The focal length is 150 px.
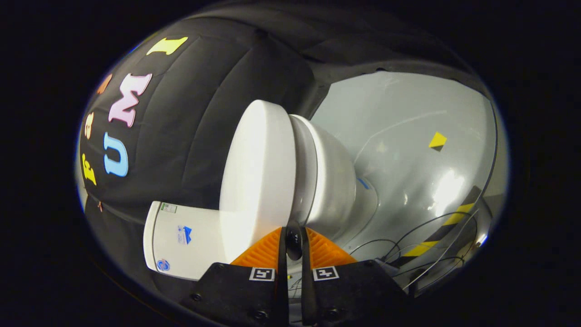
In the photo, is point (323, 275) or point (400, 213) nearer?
point (323, 275)

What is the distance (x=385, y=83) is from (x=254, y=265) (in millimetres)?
705

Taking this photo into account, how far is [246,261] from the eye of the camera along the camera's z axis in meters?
0.083

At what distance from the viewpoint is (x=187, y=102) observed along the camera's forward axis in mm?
538

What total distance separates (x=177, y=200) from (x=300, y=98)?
1.167m

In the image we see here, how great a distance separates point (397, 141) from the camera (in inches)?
14.85

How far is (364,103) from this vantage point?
50.2 cm

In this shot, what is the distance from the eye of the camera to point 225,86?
585 mm

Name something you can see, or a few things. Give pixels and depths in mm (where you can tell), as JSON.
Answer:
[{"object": "bowl", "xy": [333, 181]}, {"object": "seat", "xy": [302, 168]}, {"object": "toilet lid", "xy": [256, 181]}, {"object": "yellow-and-black hazard strip", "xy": [435, 236]}, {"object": "pale grey glossy floor", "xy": [408, 136], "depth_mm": 346}, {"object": "cistern", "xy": [181, 240], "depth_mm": 310}]

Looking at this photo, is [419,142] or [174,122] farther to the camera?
[174,122]

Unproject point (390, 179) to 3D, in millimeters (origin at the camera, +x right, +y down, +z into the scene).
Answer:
(283, 33, 377)

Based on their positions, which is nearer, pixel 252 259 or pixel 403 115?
pixel 252 259

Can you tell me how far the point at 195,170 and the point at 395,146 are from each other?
1021 millimetres

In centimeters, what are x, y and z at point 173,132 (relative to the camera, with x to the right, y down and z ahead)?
(-66.5, -23.0, 59.0)

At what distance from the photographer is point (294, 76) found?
0.703 m

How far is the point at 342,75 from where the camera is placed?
2.085ft

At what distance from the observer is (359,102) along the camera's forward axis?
1.712ft

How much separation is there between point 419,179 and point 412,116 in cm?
23.2
